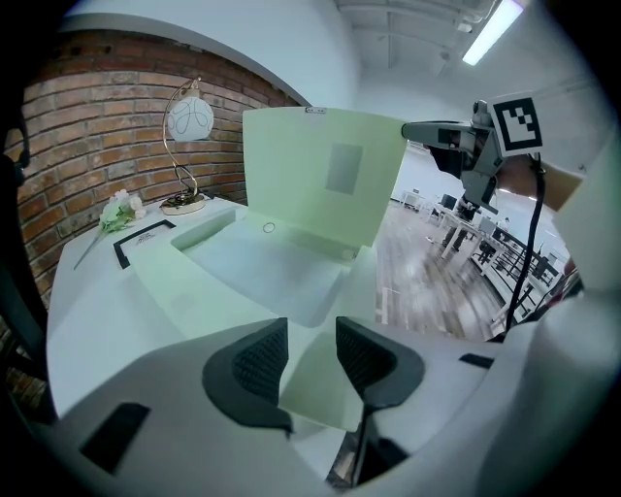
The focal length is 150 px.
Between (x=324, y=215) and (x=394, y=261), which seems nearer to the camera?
(x=324, y=215)

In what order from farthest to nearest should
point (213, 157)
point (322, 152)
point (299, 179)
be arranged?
point (213, 157), point (299, 179), point (322, 152)

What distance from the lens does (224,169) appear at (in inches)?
27.49

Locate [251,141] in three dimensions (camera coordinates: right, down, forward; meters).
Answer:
(-0.120, -0.219, 0.249)

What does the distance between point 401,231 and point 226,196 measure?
10.361 feet

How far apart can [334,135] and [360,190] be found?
0.333 feet

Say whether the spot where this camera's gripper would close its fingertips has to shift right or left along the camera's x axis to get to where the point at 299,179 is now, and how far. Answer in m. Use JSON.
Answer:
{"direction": "left", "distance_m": 0.029}

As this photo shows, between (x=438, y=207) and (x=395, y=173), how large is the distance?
6.098 metres

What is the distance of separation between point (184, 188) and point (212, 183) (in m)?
0.157

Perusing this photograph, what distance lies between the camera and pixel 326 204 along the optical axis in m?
0.267

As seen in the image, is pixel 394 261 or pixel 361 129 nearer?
pixel 361 129

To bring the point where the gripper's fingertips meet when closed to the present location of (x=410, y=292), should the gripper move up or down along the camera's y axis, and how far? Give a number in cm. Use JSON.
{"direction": "down", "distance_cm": 41.7}

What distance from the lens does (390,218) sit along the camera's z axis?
347.6cm

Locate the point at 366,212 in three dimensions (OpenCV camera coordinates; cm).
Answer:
(9.9, -6.4, 24.7)

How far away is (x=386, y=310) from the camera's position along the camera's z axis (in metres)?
1.140

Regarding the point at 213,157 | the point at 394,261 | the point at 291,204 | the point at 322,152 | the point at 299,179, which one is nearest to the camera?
the point at 322,152

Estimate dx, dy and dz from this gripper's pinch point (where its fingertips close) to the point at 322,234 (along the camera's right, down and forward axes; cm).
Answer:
(1.7, -8.2, 18.5)

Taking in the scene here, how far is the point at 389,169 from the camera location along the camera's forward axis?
19.8 cm

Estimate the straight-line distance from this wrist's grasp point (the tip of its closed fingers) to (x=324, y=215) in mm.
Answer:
205

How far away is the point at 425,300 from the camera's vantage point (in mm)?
1248

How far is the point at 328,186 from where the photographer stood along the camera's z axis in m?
0.249

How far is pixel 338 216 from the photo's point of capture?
0.884ft

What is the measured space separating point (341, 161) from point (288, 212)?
14.4 cm

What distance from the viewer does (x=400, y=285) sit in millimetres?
1421

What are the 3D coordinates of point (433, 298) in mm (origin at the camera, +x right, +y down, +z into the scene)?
(1338, 548, 1276)

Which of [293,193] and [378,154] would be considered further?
[293,193]

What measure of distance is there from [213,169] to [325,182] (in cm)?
72.9
